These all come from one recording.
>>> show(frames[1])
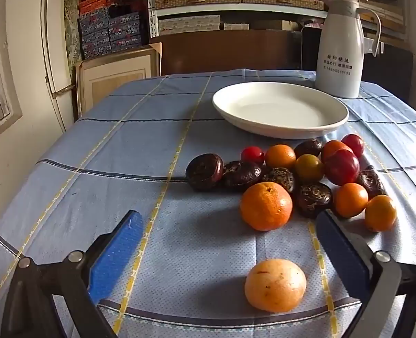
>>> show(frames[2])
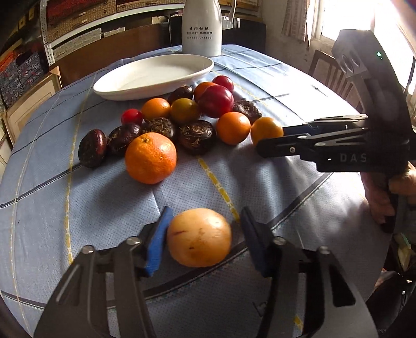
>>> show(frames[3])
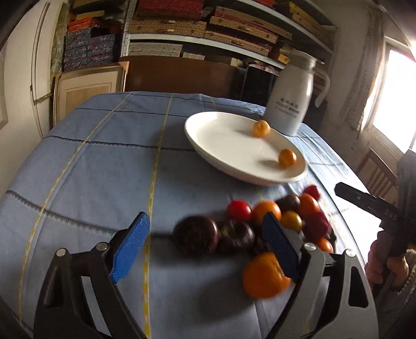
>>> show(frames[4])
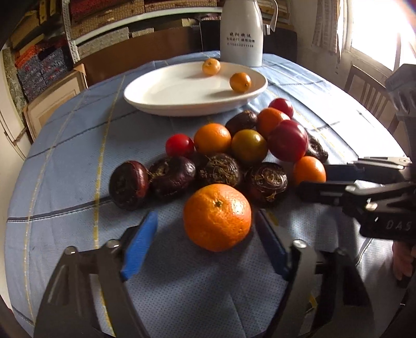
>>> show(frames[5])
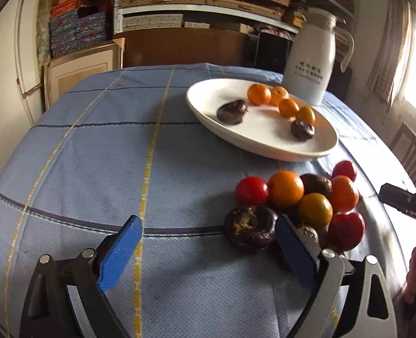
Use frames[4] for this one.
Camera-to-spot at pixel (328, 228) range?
107 mm.
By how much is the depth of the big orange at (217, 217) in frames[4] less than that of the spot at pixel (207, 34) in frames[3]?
732 mm.
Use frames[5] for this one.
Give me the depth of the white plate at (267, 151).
173 mm.
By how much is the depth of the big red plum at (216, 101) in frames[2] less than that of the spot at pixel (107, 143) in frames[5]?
41 mm.
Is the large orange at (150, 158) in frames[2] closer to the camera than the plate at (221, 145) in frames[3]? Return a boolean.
True
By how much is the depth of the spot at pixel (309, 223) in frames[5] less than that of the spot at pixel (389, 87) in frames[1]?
840 mm.
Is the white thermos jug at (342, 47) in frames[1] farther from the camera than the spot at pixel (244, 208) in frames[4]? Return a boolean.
True
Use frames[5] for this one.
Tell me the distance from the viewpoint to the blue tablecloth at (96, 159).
182 mm.
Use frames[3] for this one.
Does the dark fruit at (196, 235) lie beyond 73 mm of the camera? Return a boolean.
True
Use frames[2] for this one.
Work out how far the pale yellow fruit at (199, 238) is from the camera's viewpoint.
84 mm.
